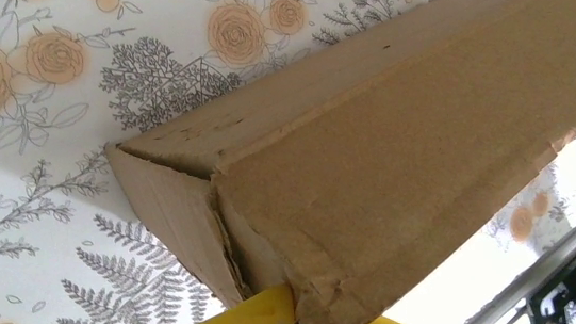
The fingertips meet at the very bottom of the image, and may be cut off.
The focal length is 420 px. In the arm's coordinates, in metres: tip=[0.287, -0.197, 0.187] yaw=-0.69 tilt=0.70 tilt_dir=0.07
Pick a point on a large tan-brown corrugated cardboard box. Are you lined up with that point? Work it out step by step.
Large tan-brown corrugated cardboard box: at (333, 178)
Going straight down, the gripper lands at: (236, 273)
Offset right in the image ≈ 0.006 m
Offset up in the image ≈ 0.030 m
Image right, in the arm's axes = (cos(yaw), sin(yaw)) = (cos(-0.69), sin(-0.69)) = (0.771, -0.637)
Image up, in the arm's axes = (-sin(yaw), cos(yaw)) = (0.637, 0.771)
Move = offset right × image right + offset up × image up = 0.006 × (0.771, -0.637) + 0.030 × (0.637, 0.771) = (0.024, 0.019) m
Target = tip + move = (0.287, -0.197) + (0.024, 0.019) = (0.311, -0.178) m
Distance to move = √(0.024² + 0.019²) = 0.031 m
Lined up (within 0.02 m)? 0.031 ≥ 0.02, so no
